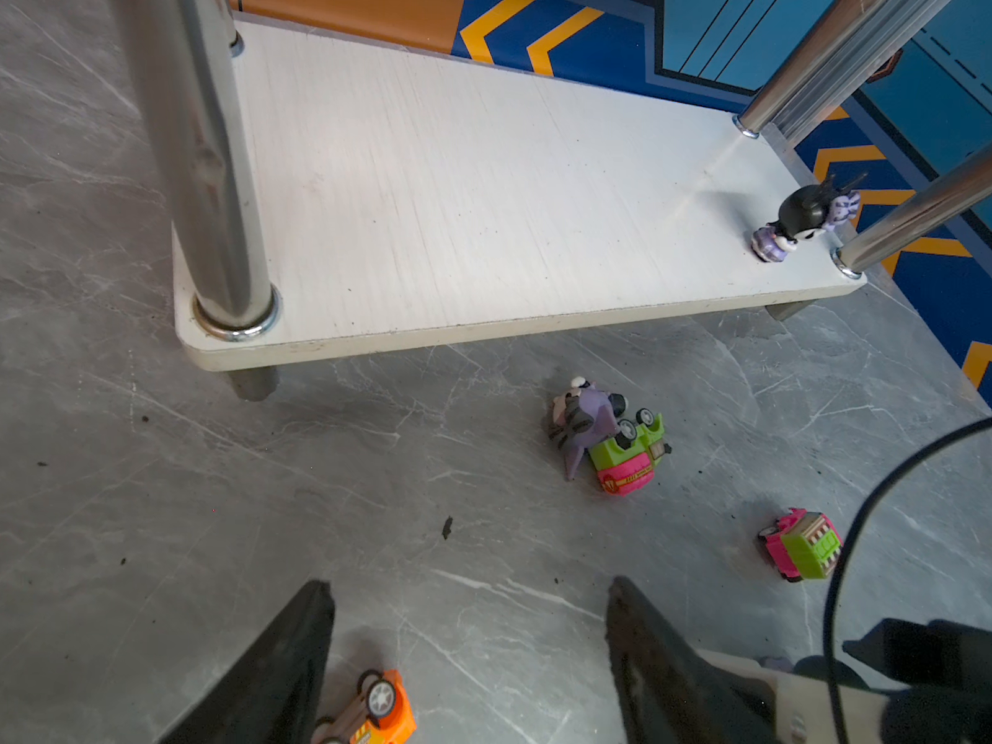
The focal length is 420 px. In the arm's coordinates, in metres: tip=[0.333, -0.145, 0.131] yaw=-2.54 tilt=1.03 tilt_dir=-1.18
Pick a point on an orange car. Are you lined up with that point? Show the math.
Orange car: at (379, 705)
Spot straight below the gripper: (380, 615)
Gap right in the image ≈ -0.002 m
Gap up in the image ≈ -0.028 m
Image right, in the arm's axes = (cos(yaw), sin(yaw)) = (cos(-2.54), sin(-2.54)) = (-0.824, -0.566)
Image up, in the arm's axes = (-sin(yaw), cos(yaw)) = (0.566, -0.824)
Move = gap right · image right + gap up · image up = -0.002 · (-0.824, -0.566) + (-0.028) · (0.566, -0.824) = (-0.014, 0.024) m
New position = tip + move = (0.333, -0.145) + (-0.014, 0.024) = (0.319, -0.121) m
Distance to move = √((-0.014)² + 0.024²) = 0.028 m
Lined up (within 0.02 m)? 0.028 ≥ 0.02, so no
